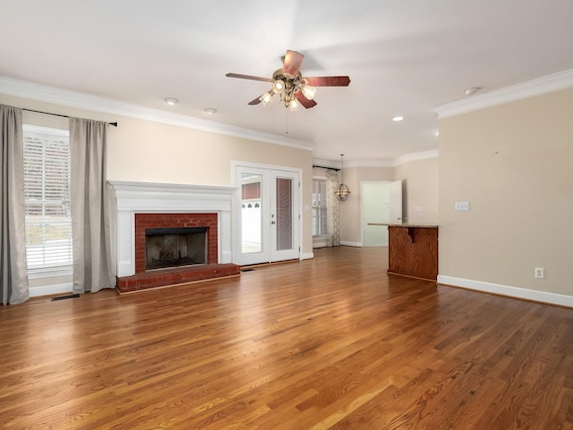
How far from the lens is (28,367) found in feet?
6.75

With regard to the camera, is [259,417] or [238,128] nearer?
[259,417]

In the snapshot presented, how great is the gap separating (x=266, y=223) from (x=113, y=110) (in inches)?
131

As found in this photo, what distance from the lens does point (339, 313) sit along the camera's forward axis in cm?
317

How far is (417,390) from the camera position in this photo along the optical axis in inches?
71.7

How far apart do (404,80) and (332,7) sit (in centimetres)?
171

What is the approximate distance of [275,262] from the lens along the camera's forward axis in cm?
624

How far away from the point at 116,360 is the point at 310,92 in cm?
288

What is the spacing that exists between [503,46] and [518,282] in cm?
284

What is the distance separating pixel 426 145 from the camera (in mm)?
7374

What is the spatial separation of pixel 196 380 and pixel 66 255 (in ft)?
10.8

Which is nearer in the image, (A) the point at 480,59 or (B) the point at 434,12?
(B) the point at 434,12

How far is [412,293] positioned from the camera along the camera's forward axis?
3.99 metres

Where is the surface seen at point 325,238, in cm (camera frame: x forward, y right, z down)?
(940, 127, 75)

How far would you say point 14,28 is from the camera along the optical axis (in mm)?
2522

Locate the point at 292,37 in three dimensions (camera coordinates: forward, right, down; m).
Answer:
(2.67, 0.05, -1.64)

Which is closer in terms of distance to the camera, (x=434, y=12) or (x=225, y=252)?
(x=434, y=12)

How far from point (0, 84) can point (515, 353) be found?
6.09 meters

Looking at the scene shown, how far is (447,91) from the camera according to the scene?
3953 millimetres

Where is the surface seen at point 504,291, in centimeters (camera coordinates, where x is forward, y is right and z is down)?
(392, 291, 103)

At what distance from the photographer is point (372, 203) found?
977 cm

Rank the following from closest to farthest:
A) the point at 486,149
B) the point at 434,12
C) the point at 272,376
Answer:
the point at 272,376 < the point at 434,12 < the point at 486,149

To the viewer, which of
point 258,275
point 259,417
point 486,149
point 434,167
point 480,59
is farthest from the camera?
point 434,167
